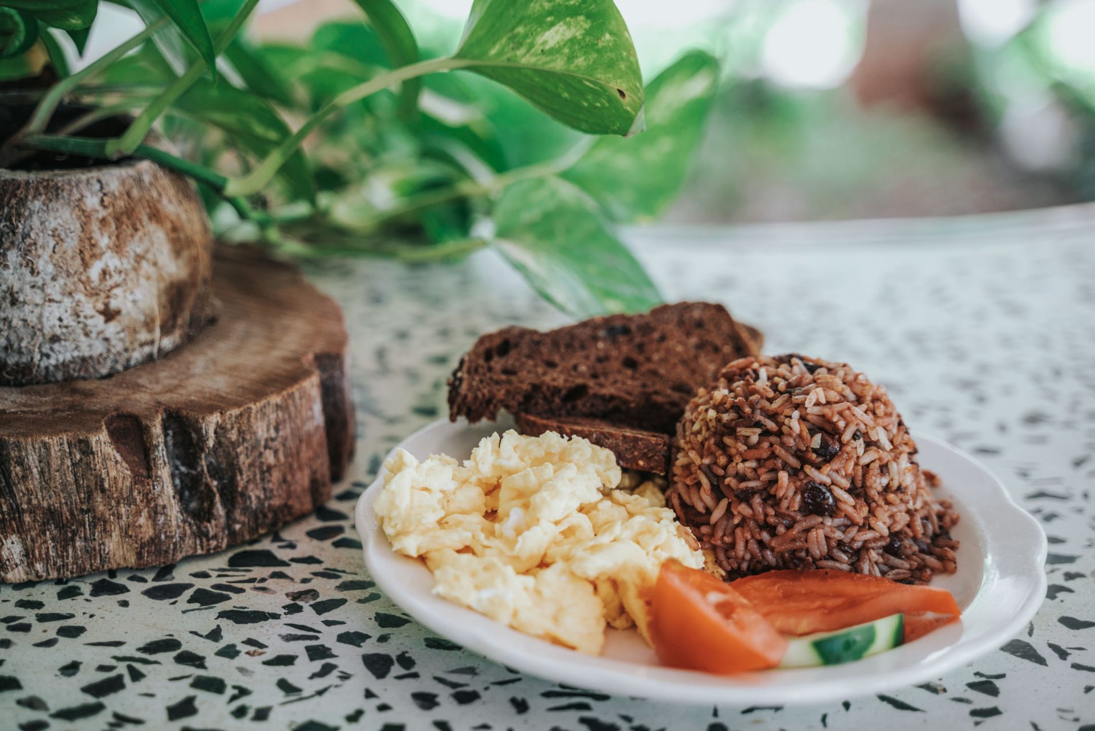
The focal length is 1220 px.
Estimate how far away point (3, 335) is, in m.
0.49
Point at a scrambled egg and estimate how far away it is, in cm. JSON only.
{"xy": [535, 533], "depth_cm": 41.9}
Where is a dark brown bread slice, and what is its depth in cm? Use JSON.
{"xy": [602, 366], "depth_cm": 56.2}
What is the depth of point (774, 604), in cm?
43.2
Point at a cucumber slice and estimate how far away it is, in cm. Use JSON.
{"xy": [846, 643], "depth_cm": 39.4}
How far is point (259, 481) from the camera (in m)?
0.50
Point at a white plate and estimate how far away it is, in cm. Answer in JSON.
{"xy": [636, 667], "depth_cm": 38.4}
